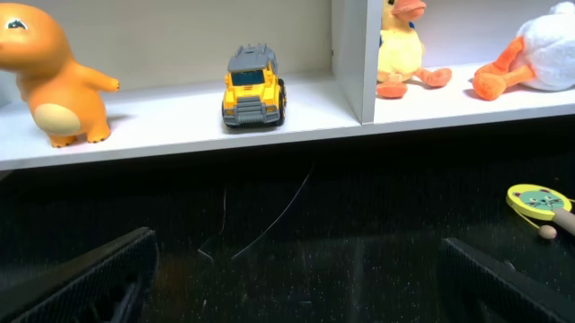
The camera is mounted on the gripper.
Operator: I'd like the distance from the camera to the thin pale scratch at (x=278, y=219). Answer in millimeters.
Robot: Around 322 millimeters
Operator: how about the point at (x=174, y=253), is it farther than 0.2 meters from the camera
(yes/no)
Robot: Yes
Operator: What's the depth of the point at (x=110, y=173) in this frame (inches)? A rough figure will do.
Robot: Around 17 inches
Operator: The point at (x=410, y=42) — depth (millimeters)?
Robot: Around 338 millimeters
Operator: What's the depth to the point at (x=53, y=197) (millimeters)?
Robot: Around 399 millimeters
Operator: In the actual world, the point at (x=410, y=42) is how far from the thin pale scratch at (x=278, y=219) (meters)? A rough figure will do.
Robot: Around 0.26 meters
